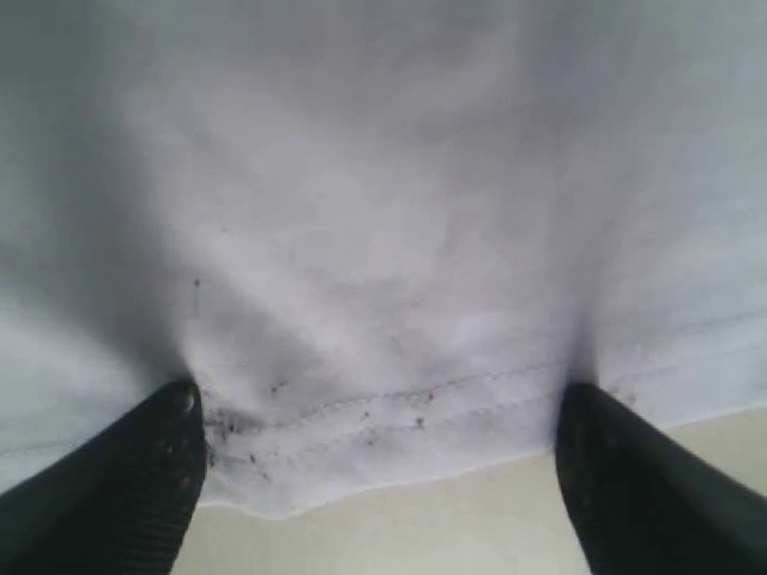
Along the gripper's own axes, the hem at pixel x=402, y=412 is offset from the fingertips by 0.5 centimetres right, 0.1 centimetres up and 0.1 centimetres forward.
